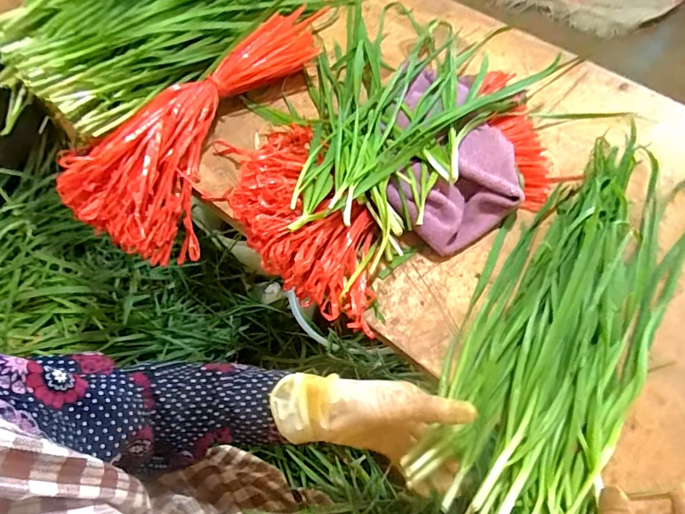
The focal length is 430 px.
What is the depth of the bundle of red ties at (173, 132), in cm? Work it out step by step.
Edge pixels: (56, 191), (325, 10)
Actual span ≈ 37.4 cm
Span in pixels = sqrt((325 - 56)^2 + (191 - 10)^2) = 324 px
Depth = focal length * actual span / span in pixels = 430 * 37.4 / 324 = 49.6 cm
